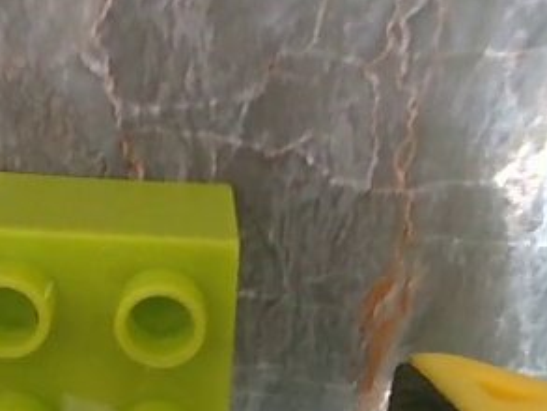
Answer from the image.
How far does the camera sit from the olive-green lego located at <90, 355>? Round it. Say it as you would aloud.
Three inches.
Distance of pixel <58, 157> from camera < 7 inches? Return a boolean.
True
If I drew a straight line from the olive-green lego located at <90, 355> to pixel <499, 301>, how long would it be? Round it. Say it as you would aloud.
Two inches.
